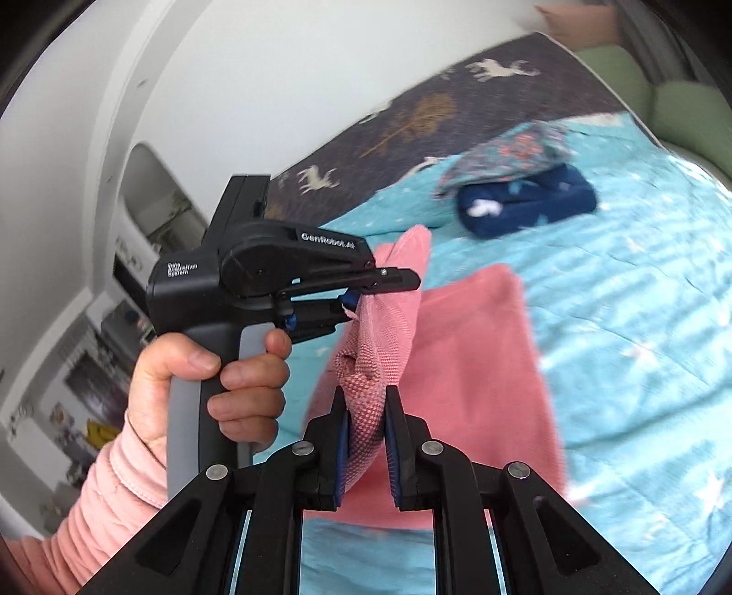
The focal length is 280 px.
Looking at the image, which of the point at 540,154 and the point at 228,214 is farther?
the point at 540,154

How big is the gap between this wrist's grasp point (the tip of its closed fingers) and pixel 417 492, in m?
0.067

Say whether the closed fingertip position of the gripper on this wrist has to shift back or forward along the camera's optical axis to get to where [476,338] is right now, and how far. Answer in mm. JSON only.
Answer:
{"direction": "forward", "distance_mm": 103}

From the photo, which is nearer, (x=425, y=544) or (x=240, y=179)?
(x=425, y=544)

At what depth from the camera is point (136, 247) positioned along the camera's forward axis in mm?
2223

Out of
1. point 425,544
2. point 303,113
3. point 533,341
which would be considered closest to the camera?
point 425,544

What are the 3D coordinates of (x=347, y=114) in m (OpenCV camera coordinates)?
(-0.103, -0.987, 1.089)

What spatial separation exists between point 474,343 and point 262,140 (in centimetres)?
160.5

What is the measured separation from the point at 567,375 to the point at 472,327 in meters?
0.102

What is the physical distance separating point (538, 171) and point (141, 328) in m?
4.549

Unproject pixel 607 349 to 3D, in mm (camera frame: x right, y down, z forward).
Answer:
(171, 21, 148)

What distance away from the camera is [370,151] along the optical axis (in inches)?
40.17

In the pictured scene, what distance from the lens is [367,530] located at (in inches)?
6.16

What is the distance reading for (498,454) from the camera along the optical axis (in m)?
0.148

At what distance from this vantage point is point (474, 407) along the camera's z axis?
0.185 m

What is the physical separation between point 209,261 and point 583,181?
16.97 inches

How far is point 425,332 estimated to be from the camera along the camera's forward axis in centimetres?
28.6

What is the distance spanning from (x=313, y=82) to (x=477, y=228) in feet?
4.263

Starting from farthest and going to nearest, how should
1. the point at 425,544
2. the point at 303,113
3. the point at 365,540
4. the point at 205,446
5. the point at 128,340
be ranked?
the point at 128,340
the point at 303,113
the point at 365,540
the point at 425,544
the point at 205,446

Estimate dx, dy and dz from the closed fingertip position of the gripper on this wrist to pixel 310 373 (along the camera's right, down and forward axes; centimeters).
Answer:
(-8.1, 3.7, 24.6)

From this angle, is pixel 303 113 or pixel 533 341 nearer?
pixel 533 341

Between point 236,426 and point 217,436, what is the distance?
11mm

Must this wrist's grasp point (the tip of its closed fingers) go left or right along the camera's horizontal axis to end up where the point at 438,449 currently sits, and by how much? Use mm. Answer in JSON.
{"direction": "right", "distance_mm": 19}

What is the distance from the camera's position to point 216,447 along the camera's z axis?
107mm

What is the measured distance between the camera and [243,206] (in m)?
0.155

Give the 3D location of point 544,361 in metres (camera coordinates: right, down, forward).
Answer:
(0.129, 0.031, 0.179)

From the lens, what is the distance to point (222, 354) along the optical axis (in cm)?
12.9
